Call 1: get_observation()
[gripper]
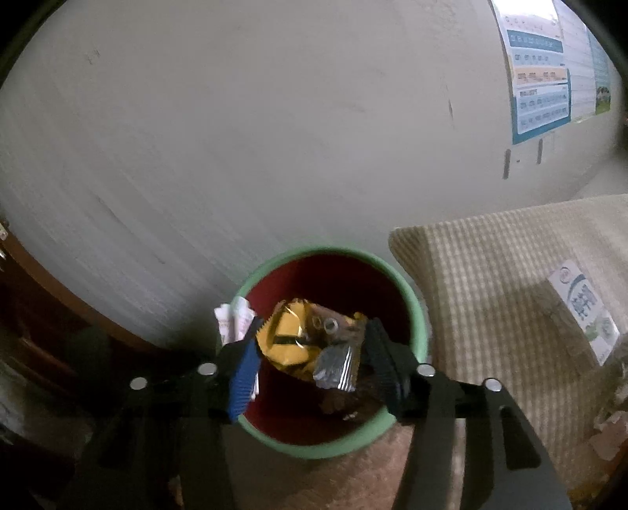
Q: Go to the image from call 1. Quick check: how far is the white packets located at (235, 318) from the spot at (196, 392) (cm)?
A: The segment joining the white packets located at (235, 318) and the spot at (196, 392) has a length of 16.8 cm.
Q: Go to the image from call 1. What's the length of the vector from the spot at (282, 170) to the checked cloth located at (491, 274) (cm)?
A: The vector from the spot at (282, 170) to the checked cloth located at (491, 274) has a length of 31.2 cm.
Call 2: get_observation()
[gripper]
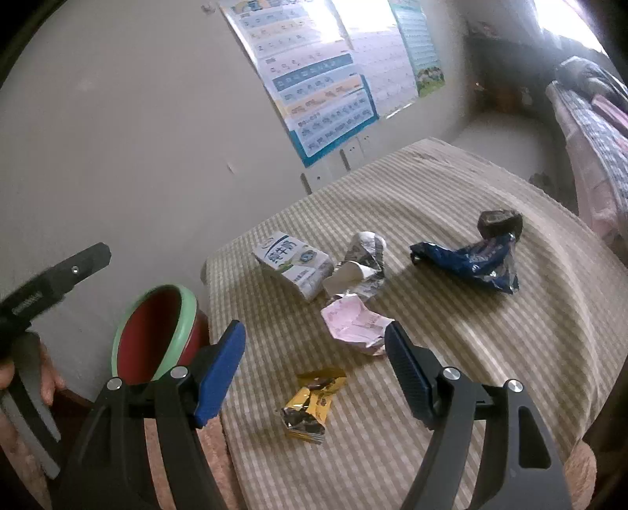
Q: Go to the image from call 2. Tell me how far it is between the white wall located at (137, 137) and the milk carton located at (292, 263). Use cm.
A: From the white wall located at (137, 137) to the milk carton located at (292, 263) it is 45.2 cm.
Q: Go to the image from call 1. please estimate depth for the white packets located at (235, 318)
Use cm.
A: In camera coordinates, the white packets located at (235, 318) have a depth of 22.7 cm.
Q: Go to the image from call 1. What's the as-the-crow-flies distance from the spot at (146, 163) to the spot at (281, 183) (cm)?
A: The estimated distance from the spot at (281, 183) to the spot at (146, 163) is 21.7 cm.
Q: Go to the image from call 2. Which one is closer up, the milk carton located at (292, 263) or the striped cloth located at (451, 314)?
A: Comparing the milk carton located at (292, 263) with the striped cloth located at (451, 314), the nearer to the camera is the striped cloth.
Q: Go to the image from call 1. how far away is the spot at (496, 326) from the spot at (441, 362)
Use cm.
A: The spot at (496, 326) lies at a distance from the spot at (441, 362) of about 6.6 cm.
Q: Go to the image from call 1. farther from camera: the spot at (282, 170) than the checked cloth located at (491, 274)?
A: yes
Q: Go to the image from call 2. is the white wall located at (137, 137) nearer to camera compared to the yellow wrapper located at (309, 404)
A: no
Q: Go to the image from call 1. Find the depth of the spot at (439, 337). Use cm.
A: The distance from the camera to the spot at (439, 337) comes out to 20.5 cm.
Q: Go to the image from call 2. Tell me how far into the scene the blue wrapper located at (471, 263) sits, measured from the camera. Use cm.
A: Looking through the camera, the blue wrapper located at (471, 263) is about 19.5 cm away.
